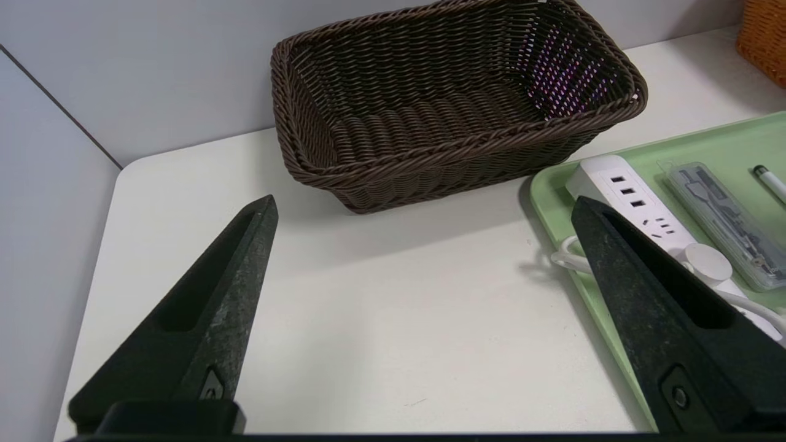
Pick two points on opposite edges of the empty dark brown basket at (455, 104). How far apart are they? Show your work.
Real size ≈ 29.7 cm
Opposite edges: (277, 134), (627, 57)
Size in the image = √((627 − 277)² + (134 − 57)²) = 358 px
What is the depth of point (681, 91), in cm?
44.2
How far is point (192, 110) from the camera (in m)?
0.43
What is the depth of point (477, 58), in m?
0.44
